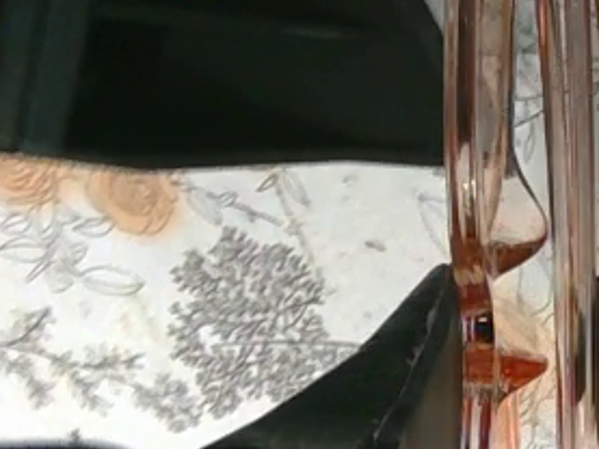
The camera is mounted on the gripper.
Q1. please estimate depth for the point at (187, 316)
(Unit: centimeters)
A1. 27.9

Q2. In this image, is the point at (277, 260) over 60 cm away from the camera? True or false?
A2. false

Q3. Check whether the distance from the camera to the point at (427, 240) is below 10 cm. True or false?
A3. false

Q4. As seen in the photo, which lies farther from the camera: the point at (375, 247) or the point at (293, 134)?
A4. point at (375, 247)

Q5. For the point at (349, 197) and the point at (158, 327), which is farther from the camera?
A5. point at (158, 327)

